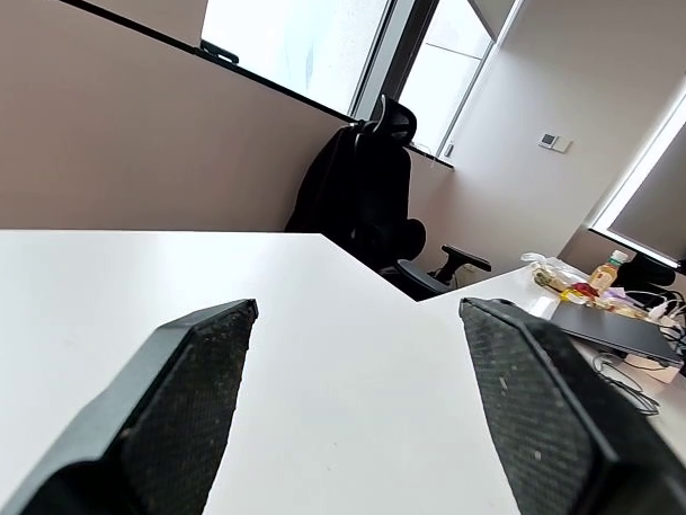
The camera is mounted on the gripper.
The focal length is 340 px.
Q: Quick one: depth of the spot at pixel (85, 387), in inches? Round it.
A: approx. 9 in
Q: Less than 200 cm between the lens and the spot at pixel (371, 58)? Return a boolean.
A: true
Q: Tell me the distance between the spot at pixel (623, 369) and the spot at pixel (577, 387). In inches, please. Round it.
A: approx. 33 in
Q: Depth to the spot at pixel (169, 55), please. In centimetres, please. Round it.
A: approx. 89 cm
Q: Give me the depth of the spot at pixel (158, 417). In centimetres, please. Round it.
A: approx. 6 cm
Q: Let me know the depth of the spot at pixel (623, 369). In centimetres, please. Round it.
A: approx. 67 cm
